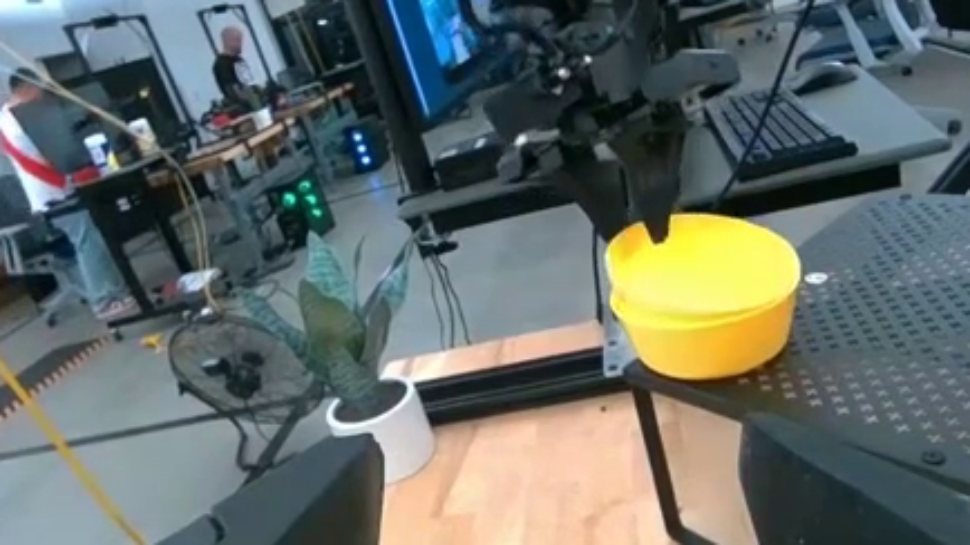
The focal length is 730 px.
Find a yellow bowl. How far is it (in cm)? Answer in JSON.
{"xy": [723, 266], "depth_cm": 46.1}
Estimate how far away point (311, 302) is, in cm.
63.7
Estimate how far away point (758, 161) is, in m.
1.002
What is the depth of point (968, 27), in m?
3.756
